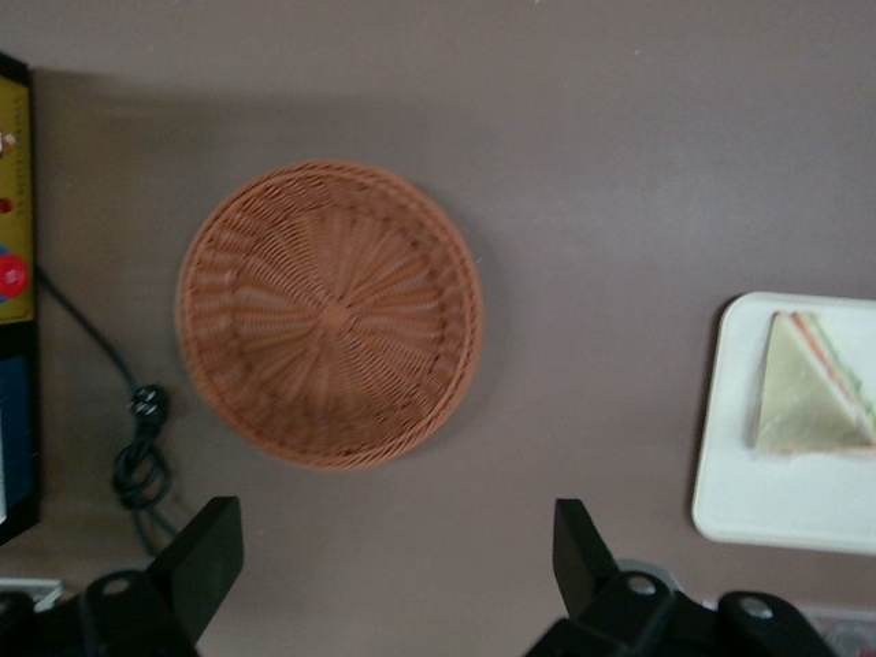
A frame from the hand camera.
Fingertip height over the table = 0.39 m.
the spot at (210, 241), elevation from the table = 0.05 m.
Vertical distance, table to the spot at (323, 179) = 0.04 m.
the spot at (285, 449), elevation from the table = 0.05 m.
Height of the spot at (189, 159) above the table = 0.00 m.
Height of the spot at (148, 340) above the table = 0.00 m.
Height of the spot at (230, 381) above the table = 0.03 m.
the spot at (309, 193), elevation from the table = 0.03 m.
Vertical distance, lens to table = 0.55 m.
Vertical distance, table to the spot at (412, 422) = 0.04 m.
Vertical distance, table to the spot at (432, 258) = 0.03 m.
